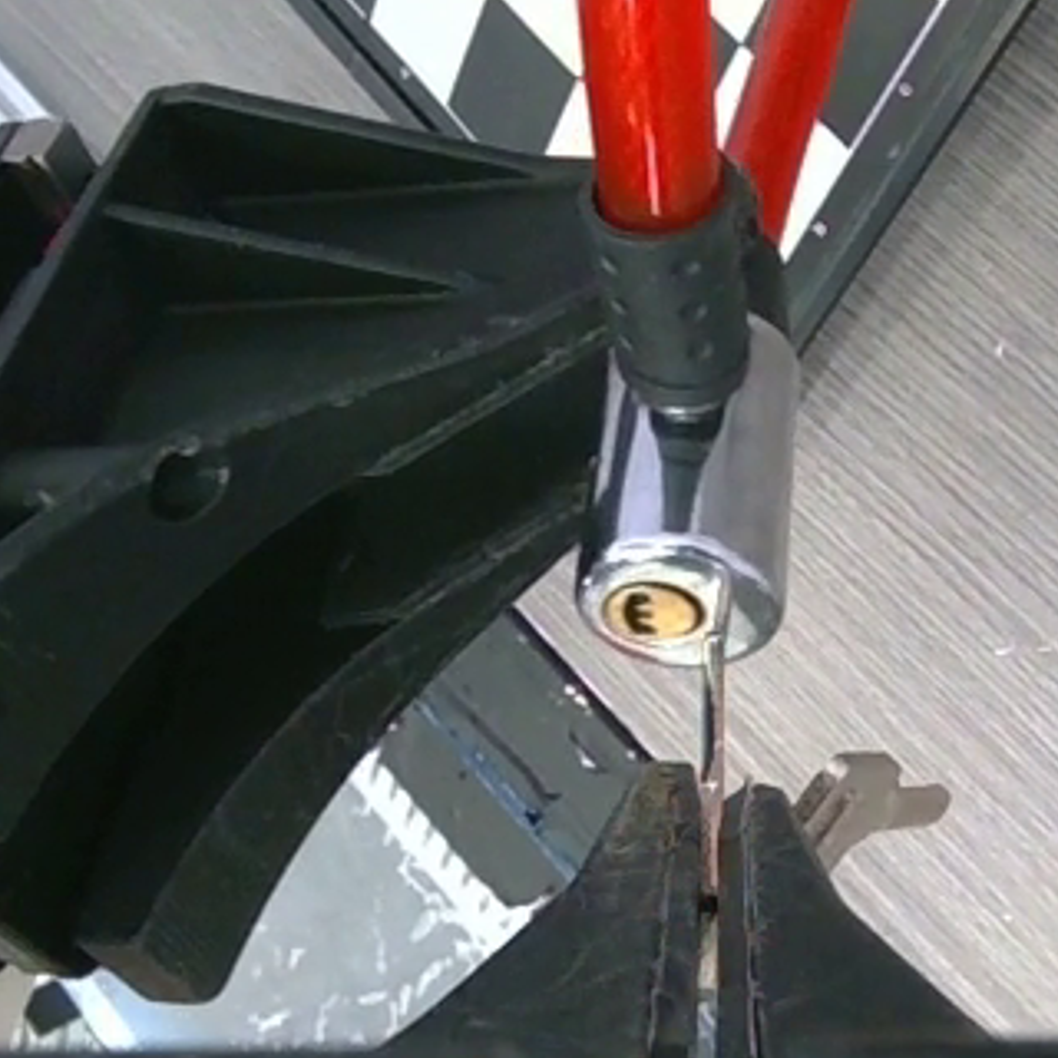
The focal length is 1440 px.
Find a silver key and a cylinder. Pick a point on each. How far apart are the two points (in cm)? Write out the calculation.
Silver key: at (857, 798), depth ≈ 15.7 cm
Cylinder: at (692, 484), depth ≈ 16.2 cm
Difference in the image plane ≈ 3.9 cm
Depth difference = 16.2 - 15.7 = 0.5 cm
Total distance = √(difference in the image plane² + depth difference²) = √(3.9² + 0.5²) = 3.9 cm
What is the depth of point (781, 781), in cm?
40.0
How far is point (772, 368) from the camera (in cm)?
17.3
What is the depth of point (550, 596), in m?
0.44
